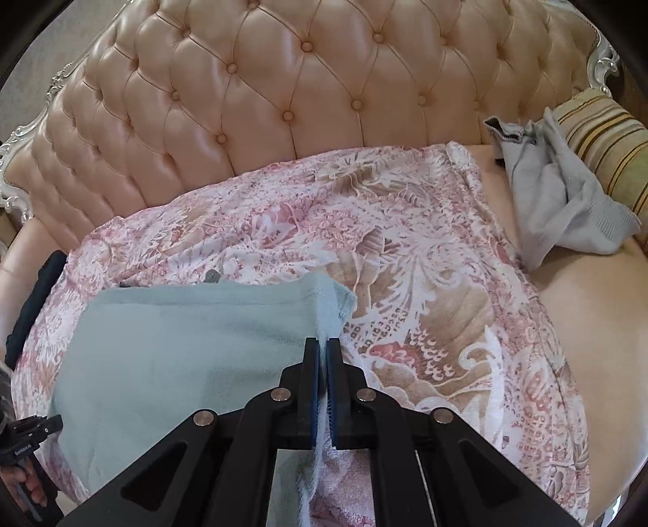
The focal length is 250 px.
What distance separates the spot at x=167, y=322 from the spot at x=213, y=140? [cm] A rough figure will do.
Answer:
39 cm
Is the spot at x=399, y=336 in excess of 8 cm from the lens?
Answer:
Yes
I want the one farther from the camera, the spot at x=167, y=322 or the spot at x=420, y=346.
Answer:
The spot at x=167, y=322
Work out whether the spot at x=522, y=324 or the spot at x=246, y=191 is the more distant one.
Answer:
The spot at x=246, y=191
distance camera the spot at x=213, y=140
[cm] A rough figure will do.
Answer:
40 cm
How far does the camera sit from the spot at x=416, y=141? [cm] A rough figure will do.
Answer:
40 cm
